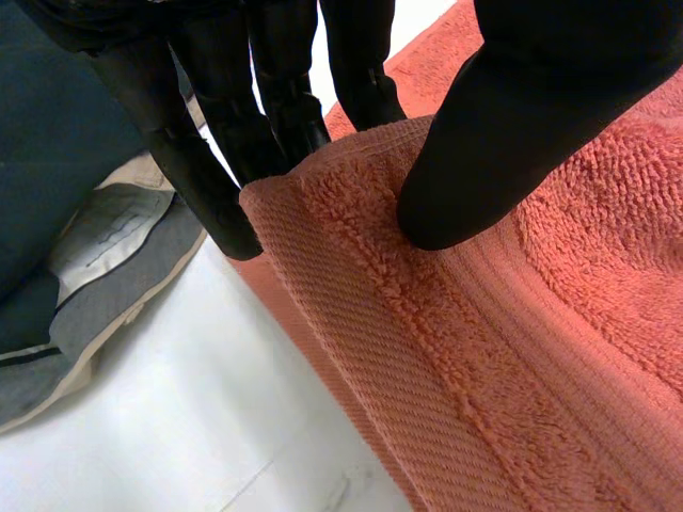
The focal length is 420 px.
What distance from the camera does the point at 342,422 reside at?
175 millimetres

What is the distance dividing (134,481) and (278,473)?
7.5 centimetres

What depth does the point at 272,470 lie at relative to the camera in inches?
6.87

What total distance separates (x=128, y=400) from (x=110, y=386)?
0.056ft

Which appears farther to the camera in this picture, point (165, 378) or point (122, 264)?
point (122, 264)

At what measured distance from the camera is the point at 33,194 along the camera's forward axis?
22.1 centimetres

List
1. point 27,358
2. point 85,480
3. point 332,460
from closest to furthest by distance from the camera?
point 332,460 < point 85,480 < point 27,358

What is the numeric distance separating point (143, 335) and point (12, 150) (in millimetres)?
127

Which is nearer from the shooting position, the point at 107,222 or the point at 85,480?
the point at 85,480

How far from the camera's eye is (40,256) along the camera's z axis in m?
0.23

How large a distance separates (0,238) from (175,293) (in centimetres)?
8.9

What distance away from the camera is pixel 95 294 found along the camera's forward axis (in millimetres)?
238

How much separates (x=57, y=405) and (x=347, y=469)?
17.4 centimetres

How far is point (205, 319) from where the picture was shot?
0.23 metres

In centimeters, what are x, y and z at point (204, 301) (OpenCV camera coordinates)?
(-7.8, 2.4, 23.6)

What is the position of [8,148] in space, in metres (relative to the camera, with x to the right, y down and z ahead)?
(-0.187, -0.062, 0.232)

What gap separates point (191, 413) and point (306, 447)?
0.213 ft

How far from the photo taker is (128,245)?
272mm

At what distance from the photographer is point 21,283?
0.23m

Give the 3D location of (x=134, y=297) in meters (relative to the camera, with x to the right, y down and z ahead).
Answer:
(-0.117, 0.021, 0.234)

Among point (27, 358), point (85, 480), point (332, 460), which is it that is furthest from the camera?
point (27, 358)

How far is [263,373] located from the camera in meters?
0.20

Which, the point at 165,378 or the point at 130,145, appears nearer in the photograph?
the point at 165,378
